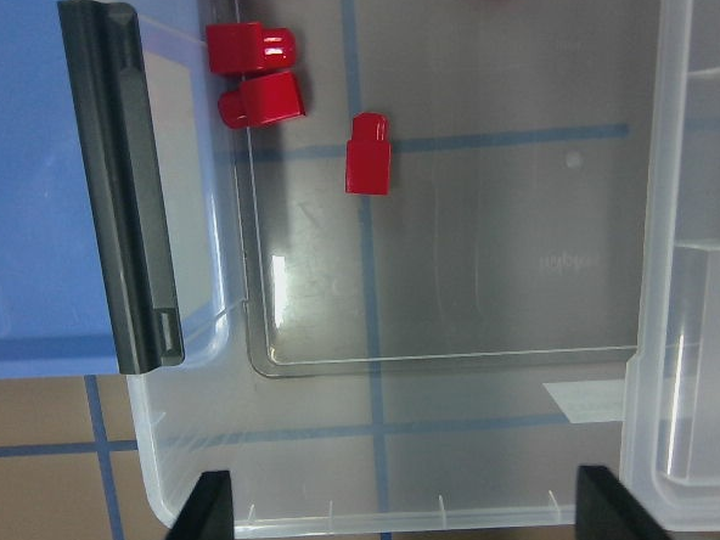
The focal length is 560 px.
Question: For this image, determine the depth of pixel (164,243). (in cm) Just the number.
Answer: 28.0

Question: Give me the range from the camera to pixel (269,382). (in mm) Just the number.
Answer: 469

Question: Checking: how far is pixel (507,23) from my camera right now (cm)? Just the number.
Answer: 41.6

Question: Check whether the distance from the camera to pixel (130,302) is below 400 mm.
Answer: Yes.

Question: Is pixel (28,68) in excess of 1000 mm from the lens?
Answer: No.

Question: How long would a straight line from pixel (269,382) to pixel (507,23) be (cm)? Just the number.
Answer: 33.4

